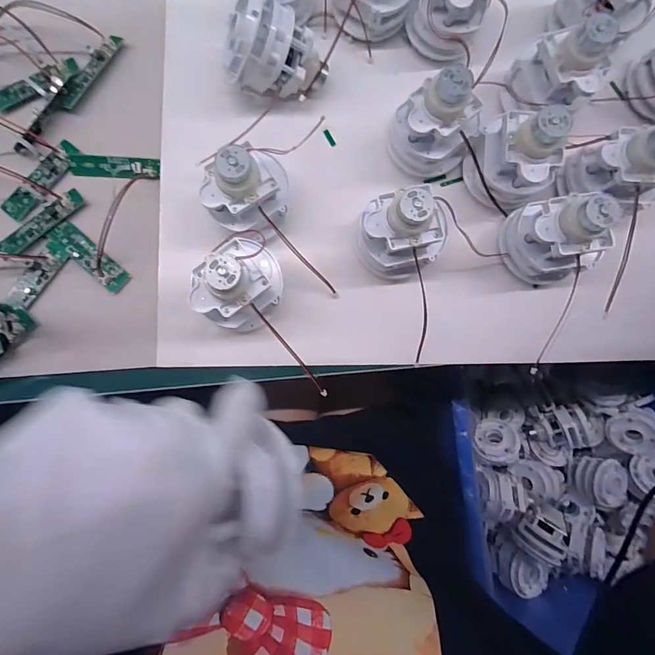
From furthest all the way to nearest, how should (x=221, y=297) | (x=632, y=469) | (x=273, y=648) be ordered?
1. (x=632, y=469)
2. (x=221, y=297)
3. (x=273, y=648)

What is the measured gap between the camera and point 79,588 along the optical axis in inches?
4.34

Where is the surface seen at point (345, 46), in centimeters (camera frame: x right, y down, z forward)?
(1.6, -26.7, 34.8)

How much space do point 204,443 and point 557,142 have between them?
0.305 meters

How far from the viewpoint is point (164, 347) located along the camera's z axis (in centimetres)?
31.6

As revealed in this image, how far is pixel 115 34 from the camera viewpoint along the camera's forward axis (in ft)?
1.083

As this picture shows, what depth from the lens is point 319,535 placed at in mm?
273

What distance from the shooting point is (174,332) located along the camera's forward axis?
31.7cm

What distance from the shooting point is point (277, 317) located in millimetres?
320

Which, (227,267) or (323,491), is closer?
(227,267)

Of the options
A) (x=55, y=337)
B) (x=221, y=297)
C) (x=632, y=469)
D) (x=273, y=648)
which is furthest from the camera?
(x=632, y=469)

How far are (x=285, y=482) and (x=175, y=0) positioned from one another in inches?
16.72

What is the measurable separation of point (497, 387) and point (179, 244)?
0.593 m

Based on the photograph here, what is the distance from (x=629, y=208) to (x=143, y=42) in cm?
44.4

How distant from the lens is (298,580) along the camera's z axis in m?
0.243

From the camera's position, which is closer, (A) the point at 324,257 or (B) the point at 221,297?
(B) the point at 221,297

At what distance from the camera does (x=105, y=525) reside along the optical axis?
117 mm

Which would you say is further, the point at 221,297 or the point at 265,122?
the point at 265,122

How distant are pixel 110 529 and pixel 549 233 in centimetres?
31.6

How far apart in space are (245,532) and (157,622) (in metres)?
0.046

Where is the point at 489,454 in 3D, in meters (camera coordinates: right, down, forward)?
(0.253, 0.198, 0.618)

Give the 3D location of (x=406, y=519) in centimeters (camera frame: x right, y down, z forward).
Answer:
(6.2, 15.3, 31.3)

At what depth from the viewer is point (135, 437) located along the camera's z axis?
13.2 centimetres
